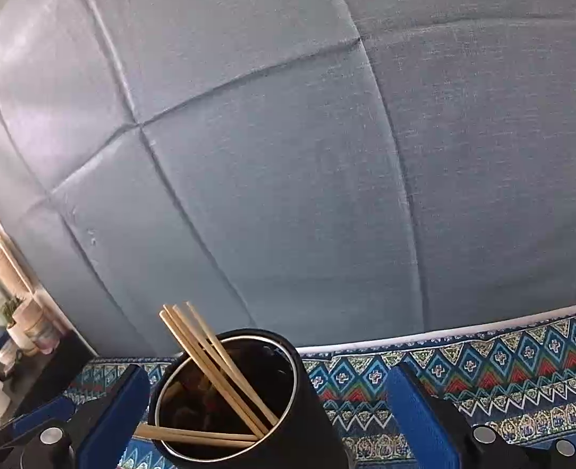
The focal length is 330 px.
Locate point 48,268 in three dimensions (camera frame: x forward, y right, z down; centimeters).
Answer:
(43.6, -39.4, 4.4)

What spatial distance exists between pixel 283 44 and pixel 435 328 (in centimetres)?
32.7

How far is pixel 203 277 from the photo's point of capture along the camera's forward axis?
0.36 metres

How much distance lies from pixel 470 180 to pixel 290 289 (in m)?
0.21

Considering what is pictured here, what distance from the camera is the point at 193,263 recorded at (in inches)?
14.07

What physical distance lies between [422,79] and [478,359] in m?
0.28

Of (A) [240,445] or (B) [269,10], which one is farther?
(B) [269,10]

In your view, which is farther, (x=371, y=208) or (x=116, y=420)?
(x=371, y=208)

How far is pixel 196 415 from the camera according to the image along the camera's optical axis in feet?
0.67

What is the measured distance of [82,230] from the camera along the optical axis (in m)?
0.37

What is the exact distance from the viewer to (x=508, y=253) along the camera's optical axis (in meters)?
0.27

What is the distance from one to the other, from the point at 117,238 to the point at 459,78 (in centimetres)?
39.3

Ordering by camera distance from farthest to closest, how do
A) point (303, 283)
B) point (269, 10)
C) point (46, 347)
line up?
point (46, 347) > point (303, 283) > point (269, 10)

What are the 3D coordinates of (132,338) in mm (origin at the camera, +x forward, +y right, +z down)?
(473, -253, 164)

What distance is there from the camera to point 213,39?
23.1cm

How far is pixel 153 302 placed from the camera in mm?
411

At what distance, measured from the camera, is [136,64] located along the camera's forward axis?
0.820 feet

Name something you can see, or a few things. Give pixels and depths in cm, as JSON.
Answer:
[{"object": "cup", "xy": [282, 467], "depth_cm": 15.5}]
